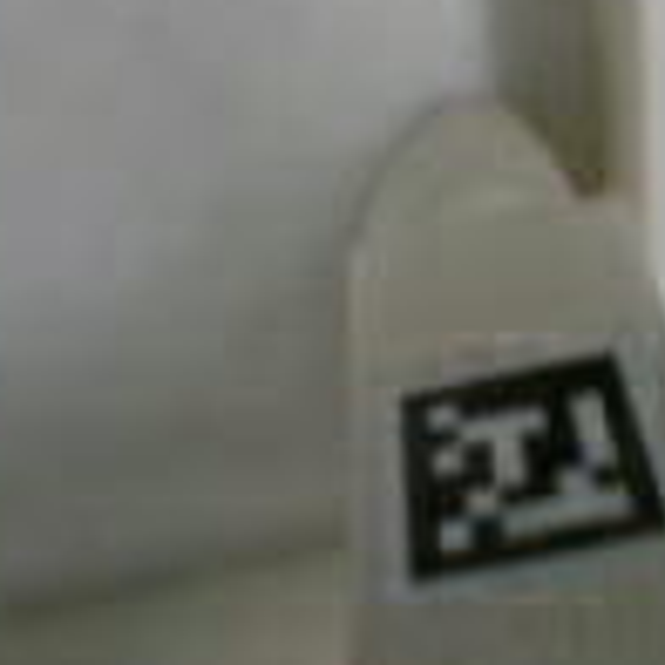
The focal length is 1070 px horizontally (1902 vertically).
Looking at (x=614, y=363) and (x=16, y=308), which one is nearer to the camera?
(x=614, y=363)

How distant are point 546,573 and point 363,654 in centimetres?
1.4

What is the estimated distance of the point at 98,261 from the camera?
14.9 cm

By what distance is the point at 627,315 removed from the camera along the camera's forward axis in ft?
0.33

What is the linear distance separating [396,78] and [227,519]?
43mm

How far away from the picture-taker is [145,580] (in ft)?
0.52

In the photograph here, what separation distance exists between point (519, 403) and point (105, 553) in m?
0.08

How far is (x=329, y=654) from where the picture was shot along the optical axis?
0.14 metres

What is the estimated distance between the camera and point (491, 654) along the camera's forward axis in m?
0.07

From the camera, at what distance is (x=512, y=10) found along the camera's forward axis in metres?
0.14

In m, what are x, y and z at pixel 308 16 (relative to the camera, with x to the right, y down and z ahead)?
(-0.003, -0.023, 0.142)

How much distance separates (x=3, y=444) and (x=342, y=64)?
0.06 meters

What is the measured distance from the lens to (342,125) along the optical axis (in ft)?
0.47

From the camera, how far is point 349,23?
14.2 centimetres

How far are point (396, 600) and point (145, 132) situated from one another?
0.246 feet

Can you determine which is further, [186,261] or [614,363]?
[186,261]

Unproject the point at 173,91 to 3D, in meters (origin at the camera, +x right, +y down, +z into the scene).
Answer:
(-0.021, -0.018, 0.144)

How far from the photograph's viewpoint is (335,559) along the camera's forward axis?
0.503 ft

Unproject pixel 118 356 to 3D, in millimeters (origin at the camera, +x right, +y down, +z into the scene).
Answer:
(-29, 2, 151)

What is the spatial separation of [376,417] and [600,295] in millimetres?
24

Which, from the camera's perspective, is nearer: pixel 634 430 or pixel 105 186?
pixel 634 430
